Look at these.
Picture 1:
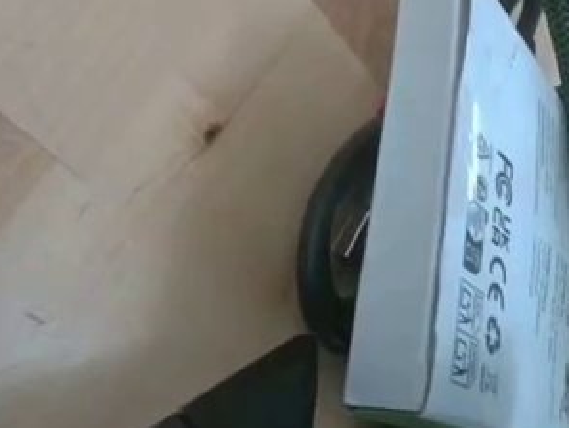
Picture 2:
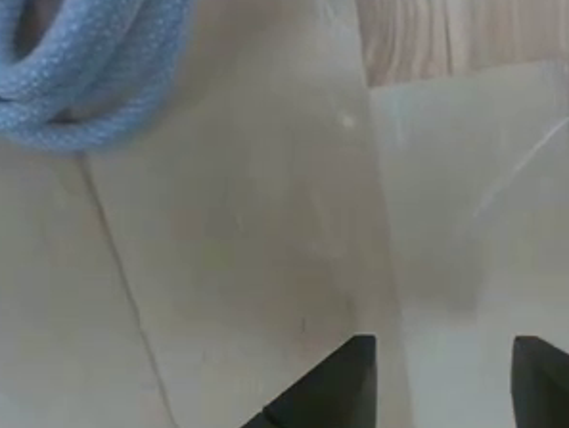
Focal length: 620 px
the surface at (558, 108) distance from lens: 0.102 m
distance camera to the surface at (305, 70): 0.097 m
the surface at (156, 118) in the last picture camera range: 0.097 m
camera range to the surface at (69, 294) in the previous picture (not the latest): 0.106 m
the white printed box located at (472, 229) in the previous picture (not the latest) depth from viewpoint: 0.100 m
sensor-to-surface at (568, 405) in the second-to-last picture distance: 0.126 m
